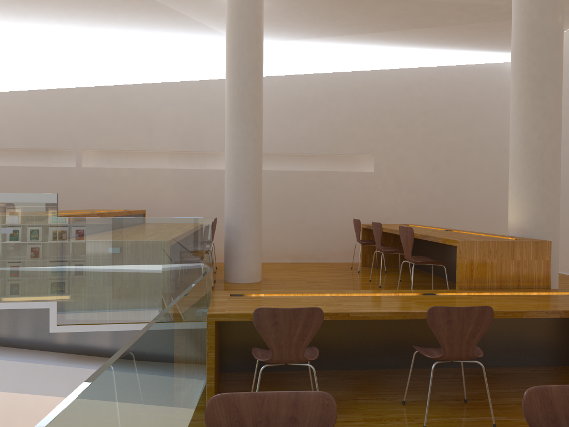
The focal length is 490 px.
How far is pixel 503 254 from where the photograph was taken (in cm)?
389

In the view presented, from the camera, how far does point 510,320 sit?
384cm

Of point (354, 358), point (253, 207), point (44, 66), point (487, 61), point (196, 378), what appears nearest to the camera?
point (196, 378)

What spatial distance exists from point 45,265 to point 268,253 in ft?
13.7

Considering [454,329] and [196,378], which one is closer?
[454,329]

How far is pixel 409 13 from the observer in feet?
19.6

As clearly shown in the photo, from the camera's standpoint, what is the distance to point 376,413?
2.96 m

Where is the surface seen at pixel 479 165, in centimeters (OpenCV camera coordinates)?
(303, -74, 764)

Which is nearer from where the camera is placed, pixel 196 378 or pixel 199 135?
pixel 196 378

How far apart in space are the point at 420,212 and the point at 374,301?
4.55 meters

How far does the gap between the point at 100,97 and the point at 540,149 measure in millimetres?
5760

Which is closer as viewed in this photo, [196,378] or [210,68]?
[196,378]

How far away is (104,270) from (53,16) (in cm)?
447

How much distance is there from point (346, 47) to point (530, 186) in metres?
3.96

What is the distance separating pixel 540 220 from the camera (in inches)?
172

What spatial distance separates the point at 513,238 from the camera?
13.8ft

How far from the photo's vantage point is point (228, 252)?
5514 millimetres

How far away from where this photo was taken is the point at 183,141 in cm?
725

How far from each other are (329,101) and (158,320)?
5900 mm

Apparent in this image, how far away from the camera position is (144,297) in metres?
3.60

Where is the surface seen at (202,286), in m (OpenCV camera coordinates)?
(-0.53, 0.47, 3.21)

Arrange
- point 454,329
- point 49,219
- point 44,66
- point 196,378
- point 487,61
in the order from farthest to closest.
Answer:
point 487,61 → point 44,66 → point 49,219 → point 196,378 → point 454,329

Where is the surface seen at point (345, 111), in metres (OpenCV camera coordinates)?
(0.92, -1.54, 7.44)
